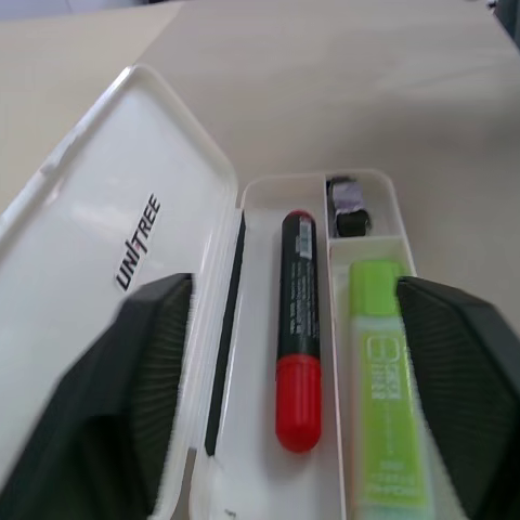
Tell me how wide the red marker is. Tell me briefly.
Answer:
1.7 centimetres or so.
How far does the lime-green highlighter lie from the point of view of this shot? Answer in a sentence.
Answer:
The depth is 13.7 centimetres.
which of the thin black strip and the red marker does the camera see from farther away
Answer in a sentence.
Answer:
The thin black strip is the farther one.
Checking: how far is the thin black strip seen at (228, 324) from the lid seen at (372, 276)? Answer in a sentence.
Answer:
It's about 7.1 centimetres.
